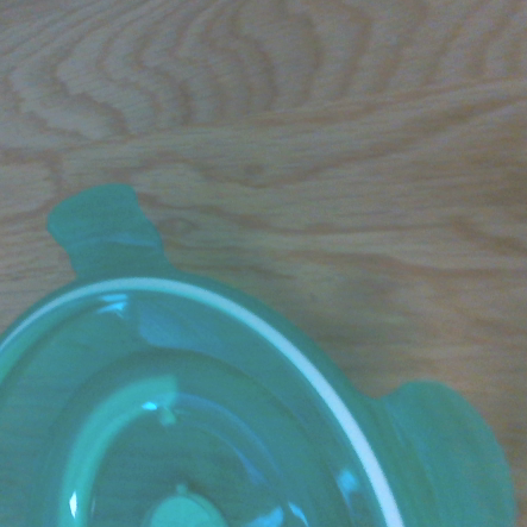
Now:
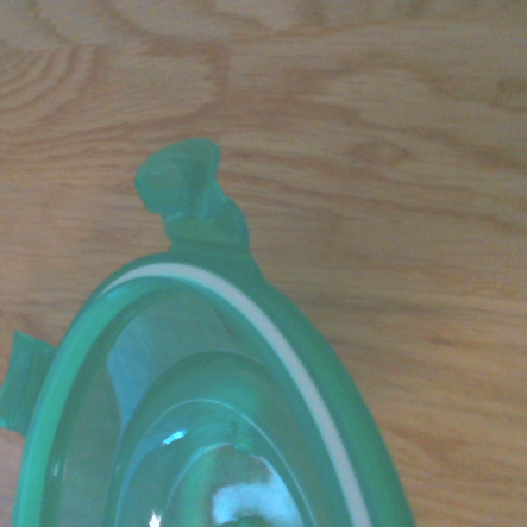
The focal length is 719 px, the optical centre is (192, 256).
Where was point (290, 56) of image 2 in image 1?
[105, 158]
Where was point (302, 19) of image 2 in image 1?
[110, 129]
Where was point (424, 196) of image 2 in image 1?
[209, 258]
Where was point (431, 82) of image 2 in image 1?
[203, 170]
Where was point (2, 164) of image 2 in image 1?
out of view
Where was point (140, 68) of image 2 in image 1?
out of view
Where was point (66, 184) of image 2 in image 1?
out of view
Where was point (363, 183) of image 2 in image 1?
[167, 252]
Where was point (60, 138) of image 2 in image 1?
out of view
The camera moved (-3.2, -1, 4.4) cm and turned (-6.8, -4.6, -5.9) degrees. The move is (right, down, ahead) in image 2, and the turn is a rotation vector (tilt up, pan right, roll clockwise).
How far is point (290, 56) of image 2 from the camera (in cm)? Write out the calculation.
Same point in image 1: (105, 158)
Lens distortion: small
With the camera's turn undone = (105, 158) rotated by (6.8, 4.6, 5.9) degrees = (177, 65)
Disparity in x = 177 - 290 = -113 px
Pixels from centre = 177 - 192 = -15 px
Depth = (focal length * move right - pixels from centre * move ahead) / disparity = (719 * (-3.2) - (-15) * 4.4) / (-113) = (-2300.8 - (-66)) / (-113) = -2234.8 / (-113) = 19.8 cm
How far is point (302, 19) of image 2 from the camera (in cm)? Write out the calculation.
Same point in image 1: (110, 129)
Lens distortion: small
With the camera's turn undone = (110, 129) rotated by (6.8, 4.6, 5.9) degrees = (185, 35)
Disparity in x = 185 - 302 = -117 px
Pixels from centre = 185 - 192 = -7 px
Depth = (focal length * move right - pixels from centre * move ahead) / disparity = (719 * (-3.2) - (-7) * 4.4) / (-117) = (-2300.8 - (-30.8)) / (-117) = -2270 / (-117) = 19.4 cm
